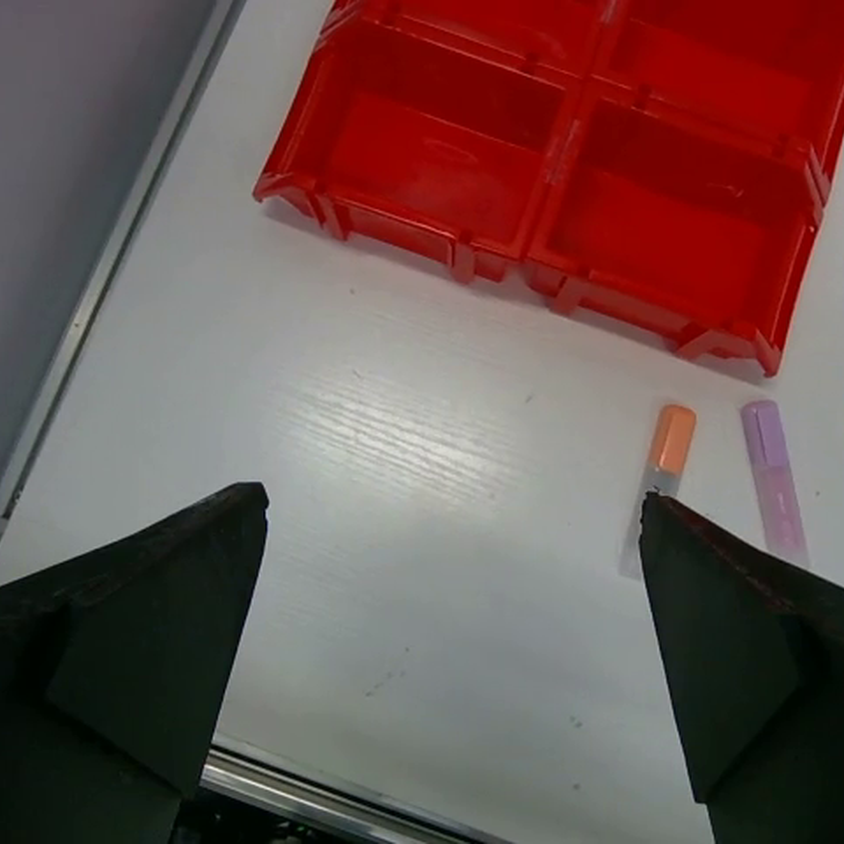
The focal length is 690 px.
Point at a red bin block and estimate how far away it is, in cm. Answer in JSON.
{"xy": [677, 227], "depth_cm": 48.3}
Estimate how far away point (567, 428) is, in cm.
46.5
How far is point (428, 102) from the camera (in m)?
0.47
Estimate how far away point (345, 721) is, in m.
0.44
